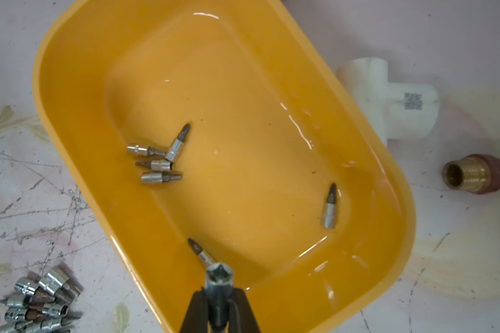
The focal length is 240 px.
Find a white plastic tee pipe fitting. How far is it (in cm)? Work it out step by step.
Location: (399, 107)
Opposite edges: (368, 57), (424, 136)
Span in the image = sqrt((424 - 368)^2 + (136 - 57)^2) = 97 px
Actual span ≈ 6.3 cm
Distance from the camera = focal length * actual span / span in the image = 240 * 6.3 / 97 = 15.6 cm
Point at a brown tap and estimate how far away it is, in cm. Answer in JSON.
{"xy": [481, 172], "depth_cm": 16.7}
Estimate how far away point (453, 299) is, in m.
0.189
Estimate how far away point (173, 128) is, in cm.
21.5
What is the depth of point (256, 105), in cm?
20.7
